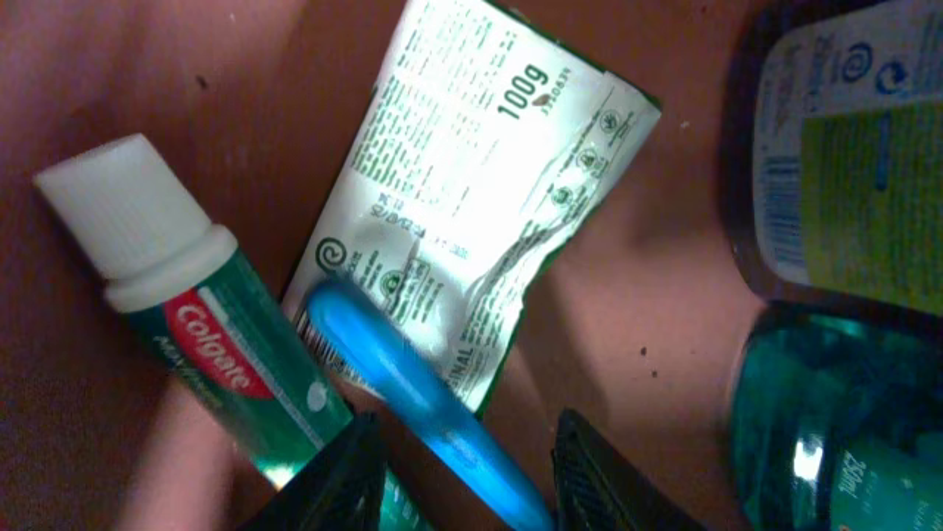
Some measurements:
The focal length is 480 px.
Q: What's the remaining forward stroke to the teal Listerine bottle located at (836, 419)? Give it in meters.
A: 0.017 meters
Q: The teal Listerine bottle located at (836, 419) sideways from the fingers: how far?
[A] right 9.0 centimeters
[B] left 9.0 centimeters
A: A
